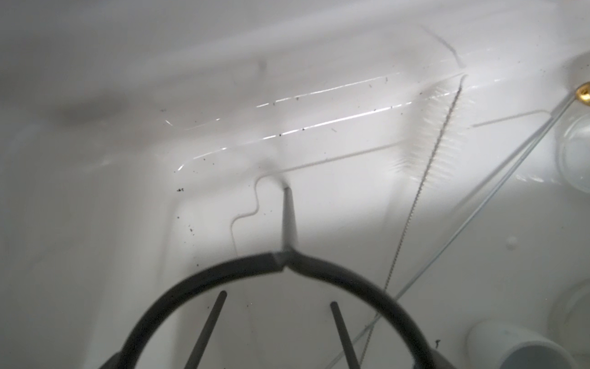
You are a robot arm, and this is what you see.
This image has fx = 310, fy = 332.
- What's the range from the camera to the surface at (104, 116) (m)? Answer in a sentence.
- The distance from the camera to the surface at (104, 116) is 0.177 m.
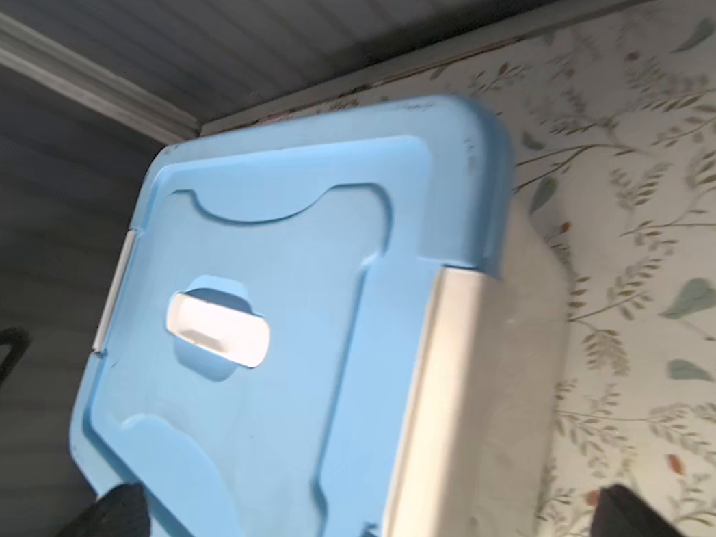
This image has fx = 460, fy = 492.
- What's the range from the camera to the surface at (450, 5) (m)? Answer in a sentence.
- The distance from the camera to the surface at (450, 5) is 0.432 m.
